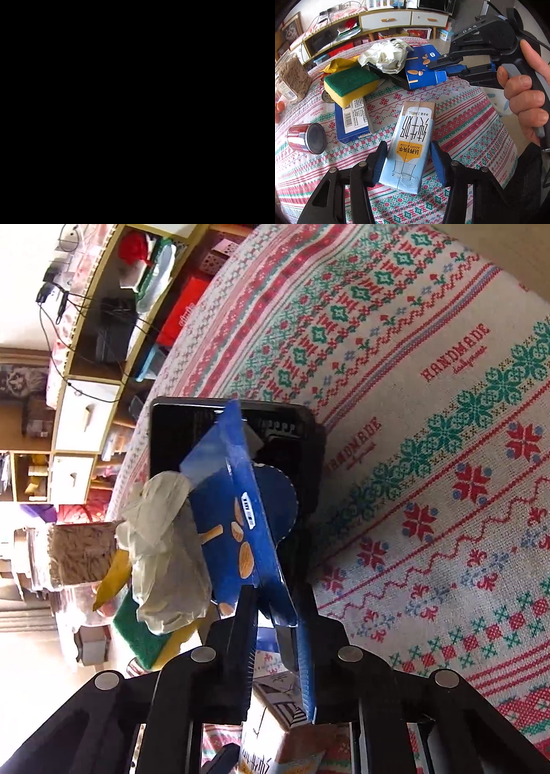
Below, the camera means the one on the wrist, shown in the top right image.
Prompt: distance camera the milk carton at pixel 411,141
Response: 0.12 m

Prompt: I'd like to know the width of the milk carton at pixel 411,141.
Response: 0.04 m

